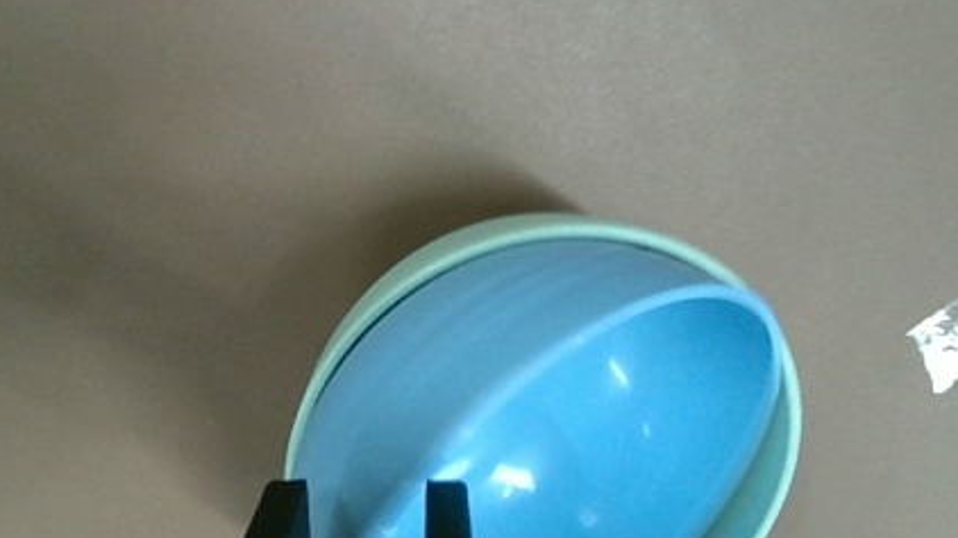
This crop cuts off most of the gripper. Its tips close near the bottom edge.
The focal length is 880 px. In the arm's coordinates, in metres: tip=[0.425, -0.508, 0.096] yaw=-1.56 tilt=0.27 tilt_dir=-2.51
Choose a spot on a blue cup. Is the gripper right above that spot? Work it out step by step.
Blue cup: pixel (614, 405)
Going straight down, the gripper lands at: (367, 530)
Error right in the image ≈ 0.077 m
Error up in the image ≈ -0.025 m (as if seen from straight overhead; perspective puts the point's pixel above the landing spot)
Image right, in the arm's axes = (cos(yaw), sin(yaw)) = (cos(-1.56), sin(-1.56)) = (0.011, -1.000)
Image up, in the arm's axes = (-sin(yaw), cos(yaw)) = (1.000, 0.011)
Move = error right × image right + error up × image up = 0.077 × (0.011, -1.000) + (-0.025) × (1.000, 0.011) = (-0.024, -0.077) m
Goal = tip + move = (0.425, -0.508) + (-0.024, -0.077) = (0.401, -0.585) m
Length of the move = √((-0.024)² + (-0.077)²) = 0.081 m
Lined up (within 0.02 m)? 0.081 ≥ 0.02, so no
